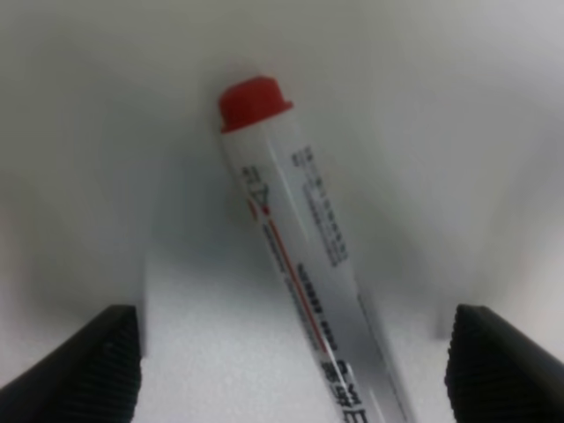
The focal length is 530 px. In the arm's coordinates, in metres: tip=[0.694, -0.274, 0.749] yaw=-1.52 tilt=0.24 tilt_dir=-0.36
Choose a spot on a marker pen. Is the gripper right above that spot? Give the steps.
Marker pen: pixel (300, 239)
Going straight down, the gripper lands at: (300, 351)
Error right in the image ≈ -0.001 m
Error up in the image ≈ 0.028 m
Image right, in the arm's axes = (cos(yaw), sin(yaw)) = (cos(-1.52), sin(-1.52)) = (0.051, -0.999)
Image up, in the arm's axes = (-sin(yaw), cos(yaw)) = (0.999, 0.051)
Move = error right · image right + error up · image up = -0.001 · (0.051, -0.999) + 0.028 · (0.999, 0.051) = (0.028, 0.002) m
New position = tip + move = (0.694, -0.274) + (0.028, 0.002) = (0.722, -0.272) m
Distance to move = √(0.028² + 0.002²) = 0.028 m
Lined up (within 0.02 m)? 0.028 ≥ 0.02, so no
